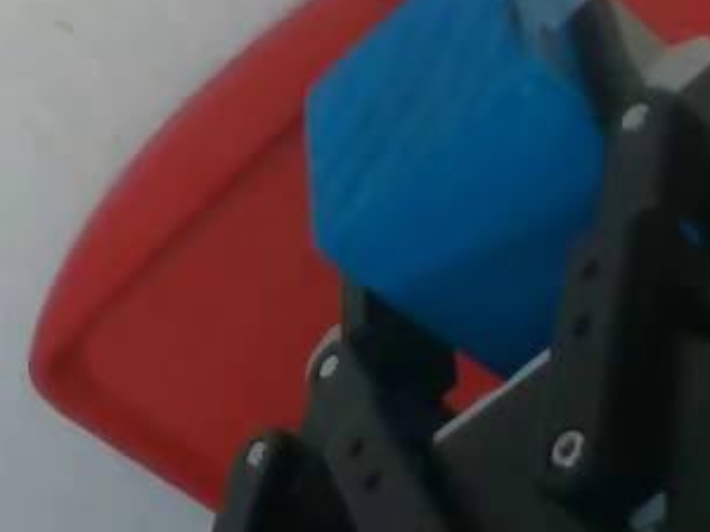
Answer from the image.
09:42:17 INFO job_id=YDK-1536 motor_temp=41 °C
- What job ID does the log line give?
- YDK-1536
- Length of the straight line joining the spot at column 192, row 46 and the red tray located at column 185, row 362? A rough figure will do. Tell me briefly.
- It comes to 12cm.
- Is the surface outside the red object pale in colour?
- Yes, it's pale.
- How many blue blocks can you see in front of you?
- Just one.
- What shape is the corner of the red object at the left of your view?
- The corner is rounded.
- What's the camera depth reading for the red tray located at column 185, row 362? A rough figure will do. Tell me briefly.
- I'd estimate 49cm.
